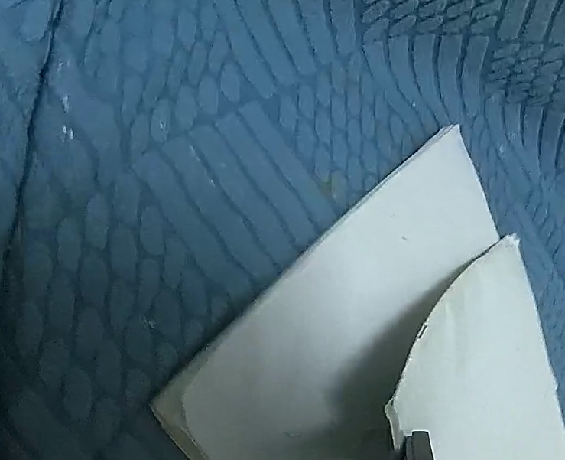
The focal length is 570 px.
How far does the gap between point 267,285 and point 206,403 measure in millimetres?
42

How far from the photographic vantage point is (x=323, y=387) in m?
0.18

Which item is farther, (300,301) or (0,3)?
(300,301)

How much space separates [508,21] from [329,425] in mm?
179

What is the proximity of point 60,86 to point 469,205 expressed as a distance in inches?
7.22

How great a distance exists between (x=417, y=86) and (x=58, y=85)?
6.26 inches

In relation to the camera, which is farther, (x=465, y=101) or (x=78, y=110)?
(x=465, y=101)

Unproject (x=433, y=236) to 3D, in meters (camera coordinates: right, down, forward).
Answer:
(0.061, 0.002, 0.228)

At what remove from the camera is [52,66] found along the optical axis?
141 mm

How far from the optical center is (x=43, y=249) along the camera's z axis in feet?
0.44

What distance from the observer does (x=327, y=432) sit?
178mm

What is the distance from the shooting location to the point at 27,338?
128 millimetres

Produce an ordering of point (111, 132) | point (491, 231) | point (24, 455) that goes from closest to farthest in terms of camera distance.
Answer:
point (24, 455) → point (111, 132) → point (491, 231)

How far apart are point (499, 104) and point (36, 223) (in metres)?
0.24

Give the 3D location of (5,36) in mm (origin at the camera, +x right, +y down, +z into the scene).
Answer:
(-75, -52, 132)

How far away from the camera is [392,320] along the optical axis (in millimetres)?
205

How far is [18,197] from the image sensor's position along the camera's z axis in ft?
0.43

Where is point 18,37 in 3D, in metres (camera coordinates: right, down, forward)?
(-0.072, -0.052, 0.135)

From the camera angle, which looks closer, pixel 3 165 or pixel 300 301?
pixel 3 165

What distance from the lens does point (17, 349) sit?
0.13 m

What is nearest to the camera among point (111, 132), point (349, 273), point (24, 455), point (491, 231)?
point (24, 455)

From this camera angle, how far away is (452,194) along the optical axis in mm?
242

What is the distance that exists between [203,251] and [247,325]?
0.03 metres
